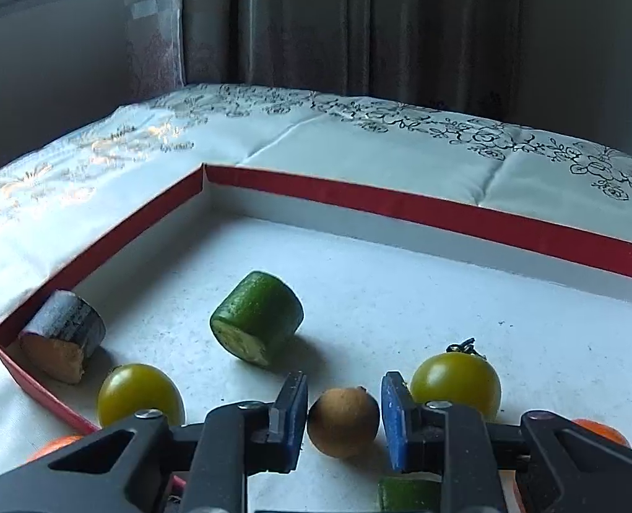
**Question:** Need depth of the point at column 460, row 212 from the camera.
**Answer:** 24.9 centimetres, roughly.

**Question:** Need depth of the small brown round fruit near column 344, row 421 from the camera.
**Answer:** 12.3 centimetres, roughly.

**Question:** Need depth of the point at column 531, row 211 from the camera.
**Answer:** 31.2 centimetres, roughly.

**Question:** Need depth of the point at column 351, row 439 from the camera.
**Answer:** 12.4 centimetres, roughly.

